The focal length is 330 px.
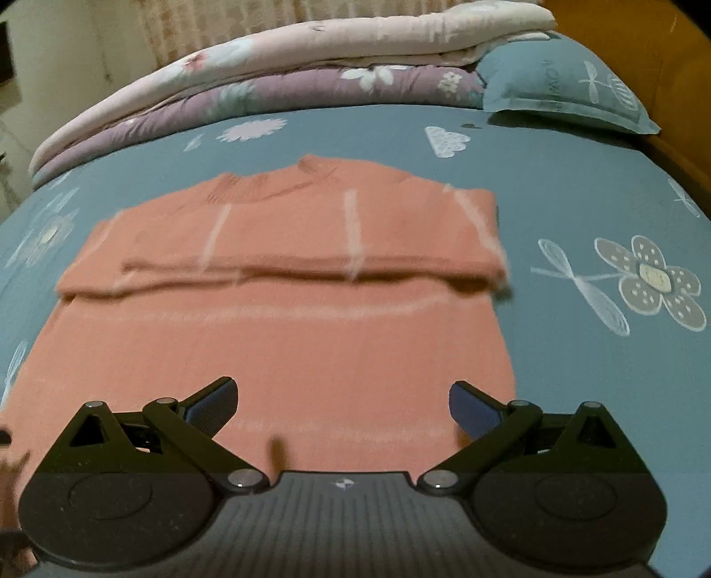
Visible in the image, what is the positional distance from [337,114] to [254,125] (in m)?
0.176

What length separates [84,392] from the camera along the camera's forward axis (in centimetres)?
20.4

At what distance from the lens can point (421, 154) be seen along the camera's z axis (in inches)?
16.63

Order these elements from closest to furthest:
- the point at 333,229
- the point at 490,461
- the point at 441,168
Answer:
1. the point at 490,461
2. the point at 333,229
3. the point at 441,168

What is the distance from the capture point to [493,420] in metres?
0.091

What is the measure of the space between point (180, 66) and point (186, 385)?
843mm

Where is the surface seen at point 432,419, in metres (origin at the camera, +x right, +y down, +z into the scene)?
(0.048, 0.062, 0.172)

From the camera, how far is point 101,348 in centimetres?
23.6

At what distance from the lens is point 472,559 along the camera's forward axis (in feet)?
0.120

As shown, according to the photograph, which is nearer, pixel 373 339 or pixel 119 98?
pixel 373 339

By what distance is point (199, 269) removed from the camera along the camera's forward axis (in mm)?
279

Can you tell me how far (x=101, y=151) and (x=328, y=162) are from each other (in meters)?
0.887

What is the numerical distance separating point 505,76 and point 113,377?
0.756 meters

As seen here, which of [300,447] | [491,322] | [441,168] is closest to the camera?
[300,447]

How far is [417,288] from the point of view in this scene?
23.5cm

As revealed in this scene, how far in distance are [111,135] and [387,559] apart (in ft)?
3.708

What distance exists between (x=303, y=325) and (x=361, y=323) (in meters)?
0.040

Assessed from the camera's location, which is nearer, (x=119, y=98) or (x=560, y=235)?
(x=560, y=235)

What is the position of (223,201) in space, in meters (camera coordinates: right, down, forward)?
(-0.147, -0.126, 0.369)

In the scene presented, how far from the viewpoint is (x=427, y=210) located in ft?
1.010

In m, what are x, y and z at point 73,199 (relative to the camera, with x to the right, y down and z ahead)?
(-0.626, -0.246, 0.543)

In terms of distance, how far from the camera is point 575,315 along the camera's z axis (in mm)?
218

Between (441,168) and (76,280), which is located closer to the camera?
(76,280)
